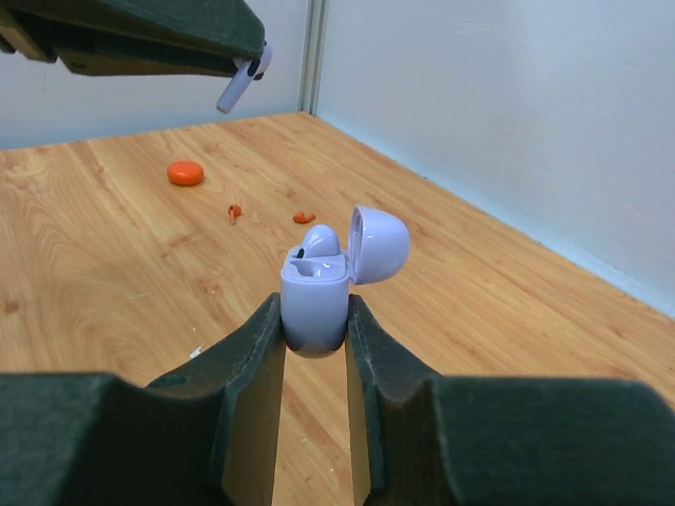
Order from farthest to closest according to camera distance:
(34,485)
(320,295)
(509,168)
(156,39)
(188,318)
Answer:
(509,168) > (188,318) > (156,39) > (320,295) > (34,485)

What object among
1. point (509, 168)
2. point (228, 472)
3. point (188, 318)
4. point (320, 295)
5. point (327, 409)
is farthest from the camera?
point (509, 168)

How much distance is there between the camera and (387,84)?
0.74 metres

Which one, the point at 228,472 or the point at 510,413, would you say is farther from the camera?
the point at 228,472

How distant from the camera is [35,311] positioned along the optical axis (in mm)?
362

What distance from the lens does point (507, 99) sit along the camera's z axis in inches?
23.21

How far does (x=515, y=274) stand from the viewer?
51.7cm

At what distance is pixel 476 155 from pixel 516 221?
0.12 meters

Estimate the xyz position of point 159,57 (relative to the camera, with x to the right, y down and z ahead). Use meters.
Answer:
(-0.066, -0.073, 0.153)

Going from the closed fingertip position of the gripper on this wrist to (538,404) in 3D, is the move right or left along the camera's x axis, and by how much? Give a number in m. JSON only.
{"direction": "right", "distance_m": 0.023}

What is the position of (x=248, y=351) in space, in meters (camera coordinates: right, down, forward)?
(-0.019, 0.023, 0.092)

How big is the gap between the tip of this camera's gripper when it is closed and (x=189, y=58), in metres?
0.10

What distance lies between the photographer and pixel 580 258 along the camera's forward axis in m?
0.57

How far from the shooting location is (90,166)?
58.1 cm

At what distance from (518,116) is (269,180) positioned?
0.38m

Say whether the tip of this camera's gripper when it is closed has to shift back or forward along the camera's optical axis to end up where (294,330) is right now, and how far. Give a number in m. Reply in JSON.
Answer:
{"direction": "back", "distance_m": 0.032}

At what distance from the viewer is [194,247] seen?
1.535 ft

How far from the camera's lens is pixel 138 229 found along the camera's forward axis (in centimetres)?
48.0

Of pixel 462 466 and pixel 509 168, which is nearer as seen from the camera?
pixel 462 466

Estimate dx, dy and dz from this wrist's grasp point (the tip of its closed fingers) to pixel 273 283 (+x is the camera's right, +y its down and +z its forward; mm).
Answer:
(-58, 15, 290)

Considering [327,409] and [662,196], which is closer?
[327,409]

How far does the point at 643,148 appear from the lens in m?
0.48

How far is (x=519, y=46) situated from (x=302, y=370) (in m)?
0.52

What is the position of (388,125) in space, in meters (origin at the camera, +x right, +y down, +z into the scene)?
(0.102, -0.235, 0.772)

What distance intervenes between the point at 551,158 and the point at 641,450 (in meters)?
0.62

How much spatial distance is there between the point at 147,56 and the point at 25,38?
0.04 metres

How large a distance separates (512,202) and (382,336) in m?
0.60
